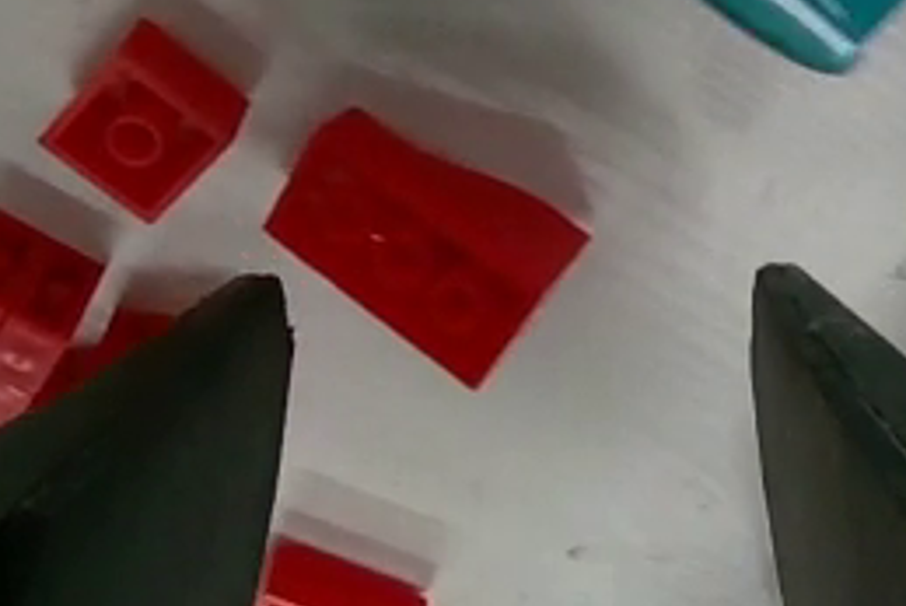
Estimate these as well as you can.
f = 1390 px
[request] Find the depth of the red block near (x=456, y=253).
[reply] 15.6 cm
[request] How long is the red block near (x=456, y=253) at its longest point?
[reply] 3.1 cm
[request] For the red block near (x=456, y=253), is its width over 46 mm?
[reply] no
